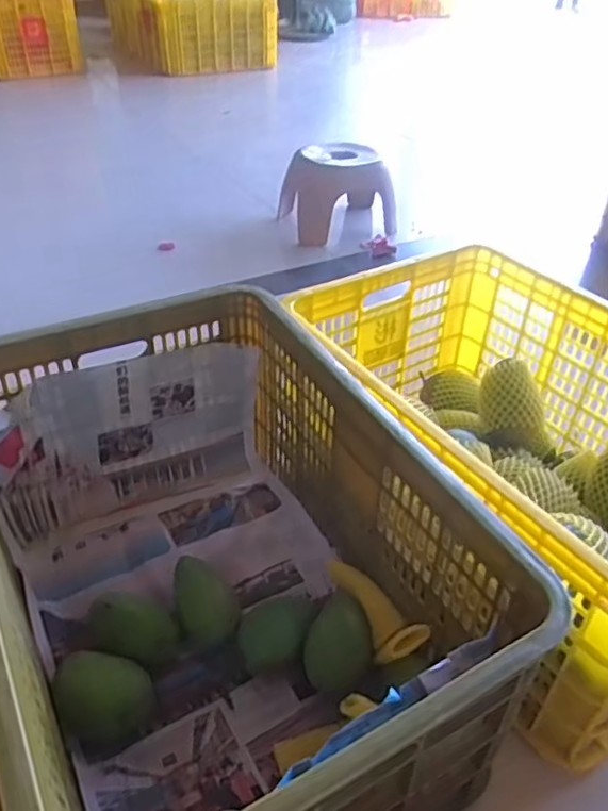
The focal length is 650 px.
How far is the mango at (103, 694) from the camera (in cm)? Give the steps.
Endpoints: (52, 698), (156, 698)
Physical span ~ 10.9 cm
Apparent span = 156 - 52 = 104 px
Depth = focal length * physical span / apparent span = 650 * 10.9 / 104 = 68.1 cm
